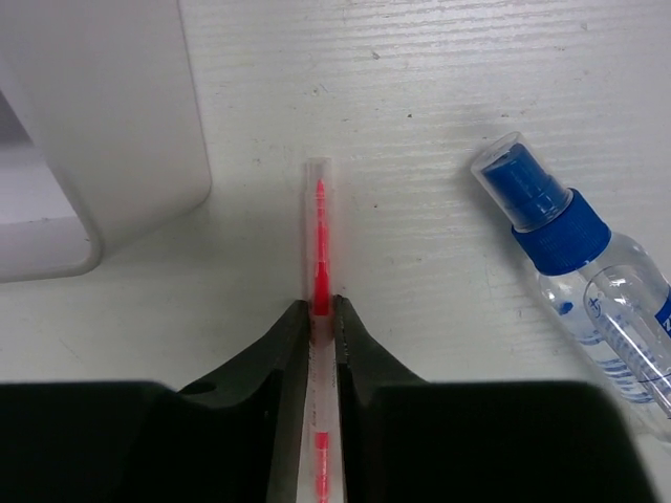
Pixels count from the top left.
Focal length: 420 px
<question>Is the distance from the camera to the point at x=125, y=122 greater than the distance to the point at x=224, y=104? Answer in JSON.</question>
<answer>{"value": false}</answer>
<question>What's the camera depth reading for the point at x=565, y=40 (centimeters)? No need to be exact. Answer in JSON.</question>
<answer>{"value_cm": 12}</answer>
<question>Estimate depth: the point at x=251, y=99. I need it in centimeters. No need to be exact. Answer in JSON.</question>
<answer>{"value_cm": 13}</answer>
<question>Please identify which of the point at x=466, y=299 and the point at x=71, y=175 is nearest the camera. Answer in JSON.</question>
<answer>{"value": "point at x=71, y=175"}</answer>
<question>Along the viewing direction, how far away is the point at x=56, y=347 (centimeters)? No need to be exact. Answer in JSON.</question>
<answer>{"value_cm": 16}</answer>
